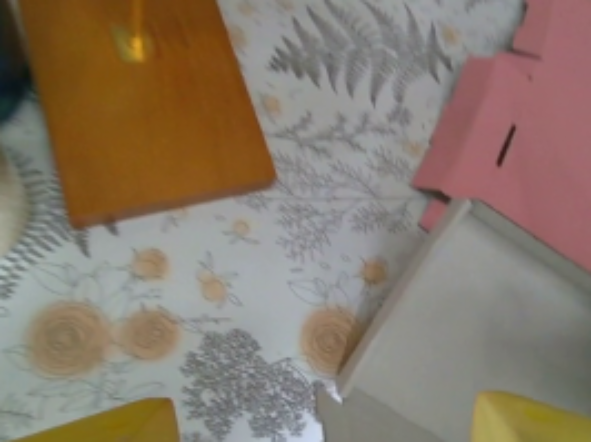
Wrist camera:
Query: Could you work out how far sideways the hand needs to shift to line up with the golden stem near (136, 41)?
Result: To be in line with the golden stem near (136, 41), the fingertips should slide 11.2 cm left.
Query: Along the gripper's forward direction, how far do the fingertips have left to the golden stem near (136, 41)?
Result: Depth-wise, along the approach, the golden stem near (136, 41) lies in front of the fingers by 25.0 cm.
